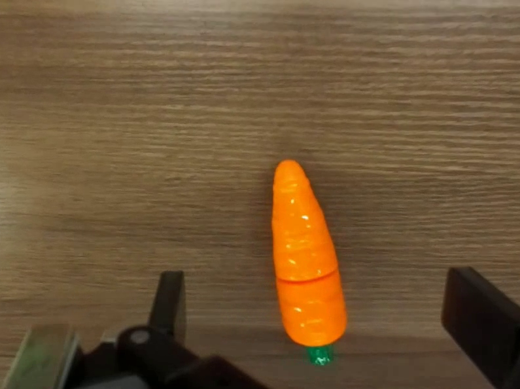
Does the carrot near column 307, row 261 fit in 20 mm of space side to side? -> no
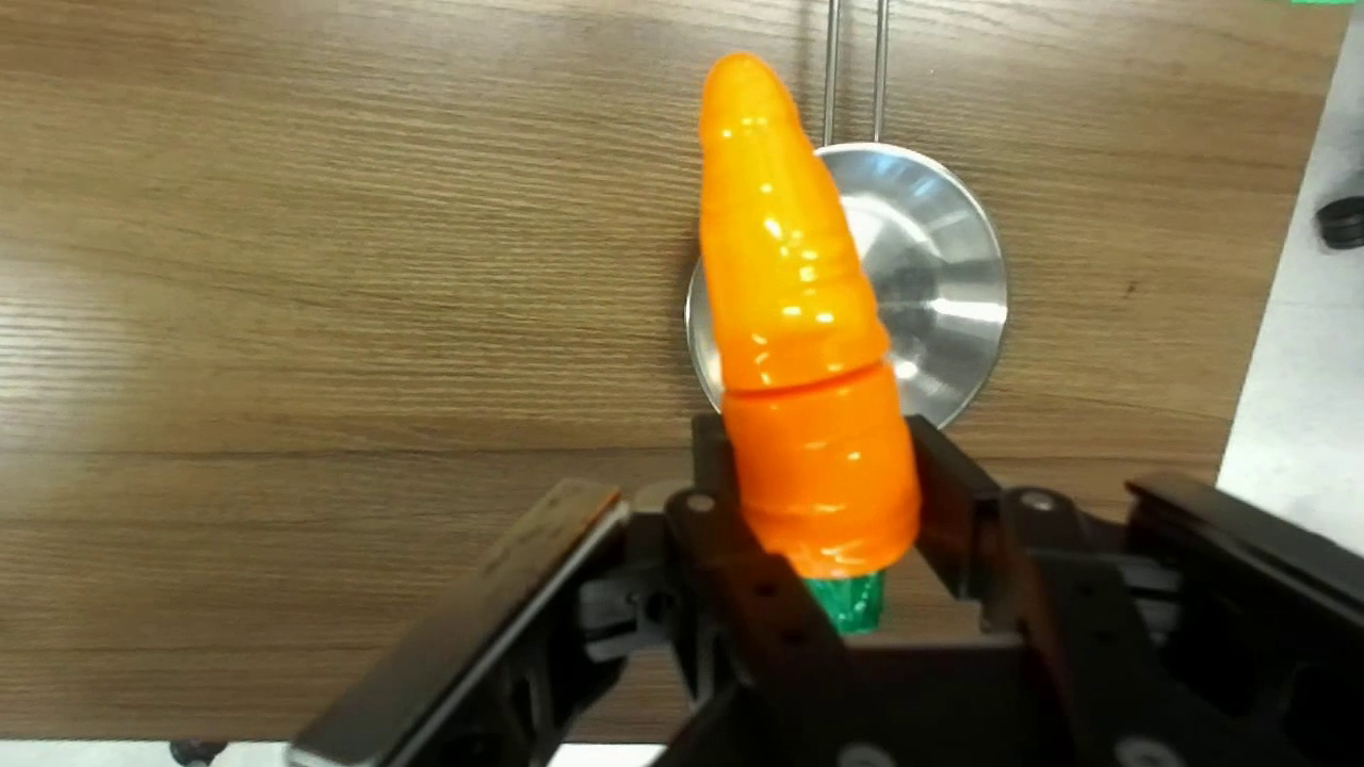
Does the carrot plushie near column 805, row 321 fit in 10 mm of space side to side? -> no
